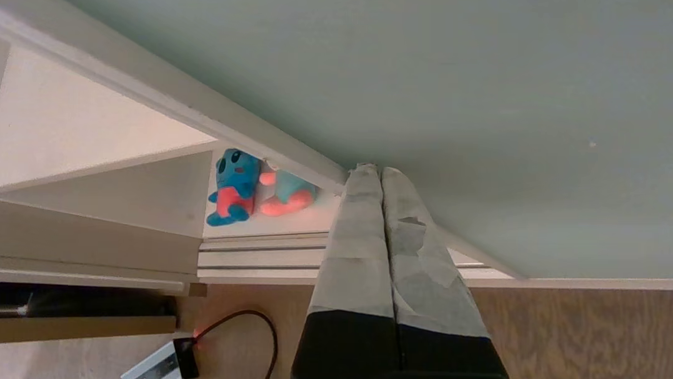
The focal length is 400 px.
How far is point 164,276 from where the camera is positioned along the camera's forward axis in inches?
36.89

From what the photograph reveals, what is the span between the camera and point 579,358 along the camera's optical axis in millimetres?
651

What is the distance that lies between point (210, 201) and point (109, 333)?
0.378 metres

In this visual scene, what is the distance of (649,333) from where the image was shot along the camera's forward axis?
618mm

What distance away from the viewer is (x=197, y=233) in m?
0.994

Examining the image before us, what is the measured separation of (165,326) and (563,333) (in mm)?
922

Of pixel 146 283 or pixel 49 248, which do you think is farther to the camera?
pixel 146 283

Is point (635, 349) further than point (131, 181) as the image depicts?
No

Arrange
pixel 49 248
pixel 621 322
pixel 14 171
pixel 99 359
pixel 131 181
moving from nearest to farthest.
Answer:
pixel 14 171, pixel 621 322, pixel 49 248, pixel 131 181, pixel 99 359

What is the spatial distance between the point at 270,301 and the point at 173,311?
326 mm

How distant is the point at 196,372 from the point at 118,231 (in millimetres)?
425

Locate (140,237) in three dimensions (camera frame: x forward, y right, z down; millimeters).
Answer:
(877, -426, 106)

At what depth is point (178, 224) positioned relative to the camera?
0.947m

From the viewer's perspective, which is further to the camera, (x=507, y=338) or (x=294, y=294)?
(x=294, y=294)

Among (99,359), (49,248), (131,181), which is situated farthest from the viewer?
(99,359)

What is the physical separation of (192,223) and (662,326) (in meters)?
0.947

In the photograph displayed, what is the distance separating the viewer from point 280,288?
3.130ft

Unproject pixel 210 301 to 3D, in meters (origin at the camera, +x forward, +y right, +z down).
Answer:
(1.046, -0.328, 0.292)

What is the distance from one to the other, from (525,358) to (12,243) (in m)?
0.898

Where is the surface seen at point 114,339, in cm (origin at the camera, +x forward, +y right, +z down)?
(119.8, -66.8, 45.0)

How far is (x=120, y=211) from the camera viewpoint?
2.701ft

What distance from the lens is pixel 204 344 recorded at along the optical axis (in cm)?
101.7

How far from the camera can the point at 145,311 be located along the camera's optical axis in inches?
41.49
